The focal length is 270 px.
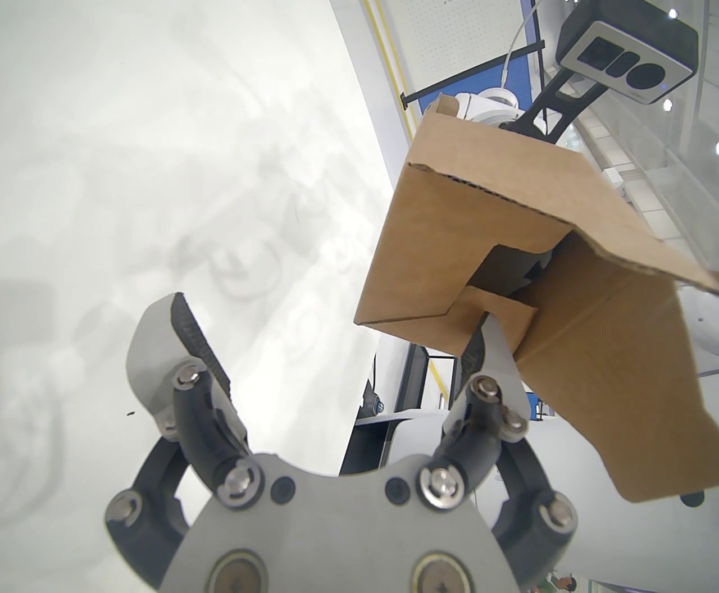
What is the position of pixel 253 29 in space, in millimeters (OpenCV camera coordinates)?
(-100, -302, 278)

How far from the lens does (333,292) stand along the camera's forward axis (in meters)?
0.400

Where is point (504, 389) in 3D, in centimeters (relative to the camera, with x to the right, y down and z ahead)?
(5.3, 2.9, 8.6)

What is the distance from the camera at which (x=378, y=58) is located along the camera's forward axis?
218.6 cm

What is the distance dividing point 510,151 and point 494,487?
49.6 cm

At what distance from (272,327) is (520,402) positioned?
24.8 cm

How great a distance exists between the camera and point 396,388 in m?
2.090

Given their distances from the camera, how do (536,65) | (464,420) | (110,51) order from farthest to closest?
(536,65)
(110,51)
(464,420)

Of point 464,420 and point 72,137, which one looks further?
point 72,137

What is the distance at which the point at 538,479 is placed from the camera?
7.0 cm

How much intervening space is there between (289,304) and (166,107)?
20.9 cm

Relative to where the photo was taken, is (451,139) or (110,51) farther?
(110,51)

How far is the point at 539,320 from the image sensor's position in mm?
113

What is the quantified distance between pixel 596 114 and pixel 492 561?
7496 mm

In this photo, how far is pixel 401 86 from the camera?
8.069 feet

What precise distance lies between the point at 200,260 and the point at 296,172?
18.0cm

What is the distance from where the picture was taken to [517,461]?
73 mm

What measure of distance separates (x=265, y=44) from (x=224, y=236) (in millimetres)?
244

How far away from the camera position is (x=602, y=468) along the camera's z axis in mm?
318

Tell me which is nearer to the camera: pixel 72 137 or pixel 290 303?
pixel 72 137

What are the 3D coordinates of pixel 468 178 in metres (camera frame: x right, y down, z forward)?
(0.036, -0.035, 0.076)

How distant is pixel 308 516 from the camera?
2.04 inches

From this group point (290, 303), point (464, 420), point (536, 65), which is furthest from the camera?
point (536, 65)
